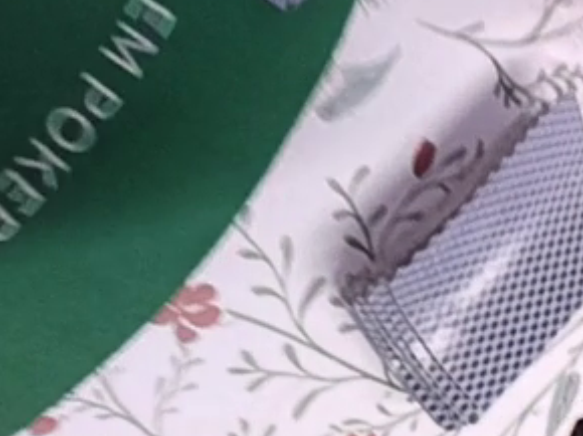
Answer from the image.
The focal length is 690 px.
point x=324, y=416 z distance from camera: 205 mm.
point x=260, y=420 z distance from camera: 196 mm.
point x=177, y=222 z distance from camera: 173 mm.
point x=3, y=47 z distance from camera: 147 mm.
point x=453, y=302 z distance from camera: 187 mm.
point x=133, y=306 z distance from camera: 172 mm.
